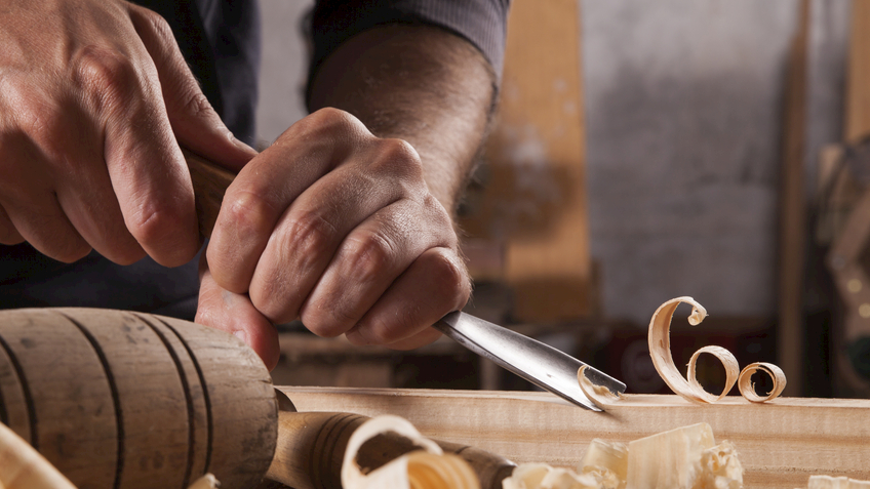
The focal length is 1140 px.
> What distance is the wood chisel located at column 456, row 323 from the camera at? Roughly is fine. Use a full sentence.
From the lens, the wood chisel located at column 456, row 323 is about 44 cm away.
